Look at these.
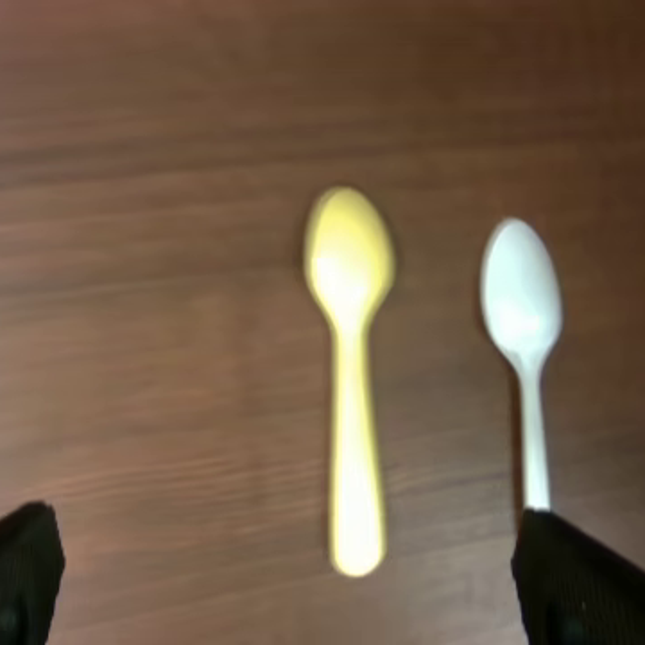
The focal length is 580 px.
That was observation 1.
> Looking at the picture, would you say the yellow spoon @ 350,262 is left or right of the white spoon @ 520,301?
left
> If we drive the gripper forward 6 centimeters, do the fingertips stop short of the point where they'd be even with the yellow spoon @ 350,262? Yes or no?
yes
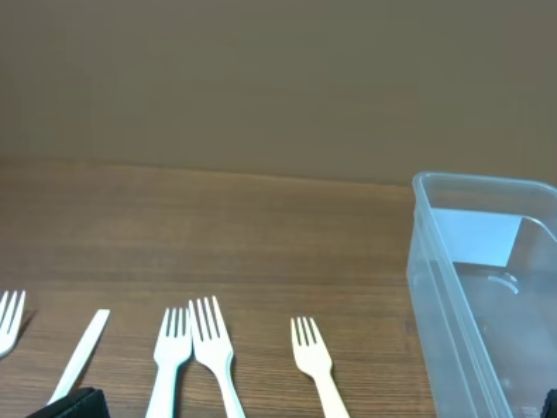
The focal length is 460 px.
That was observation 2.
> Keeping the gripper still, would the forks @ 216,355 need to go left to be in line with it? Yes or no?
no
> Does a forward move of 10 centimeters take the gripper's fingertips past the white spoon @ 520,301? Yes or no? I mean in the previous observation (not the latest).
no
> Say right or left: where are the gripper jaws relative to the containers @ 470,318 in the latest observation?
left
